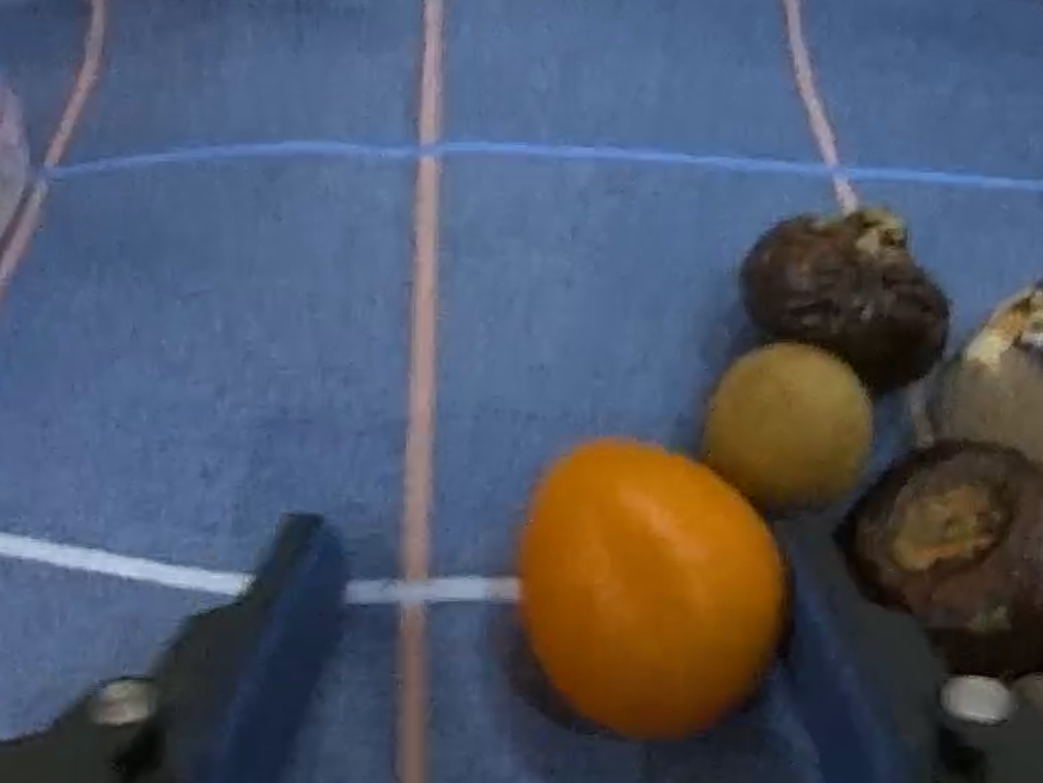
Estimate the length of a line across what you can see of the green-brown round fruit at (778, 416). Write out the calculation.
Actual span ≈ 2.7 cm
Endpoints: (724, 370), (855, 482)
Apparent span = √((855 − 724)² + (482 − 370)²) = 172 px
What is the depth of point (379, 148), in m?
0.176
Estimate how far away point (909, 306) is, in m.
0.129
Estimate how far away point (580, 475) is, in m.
0.113
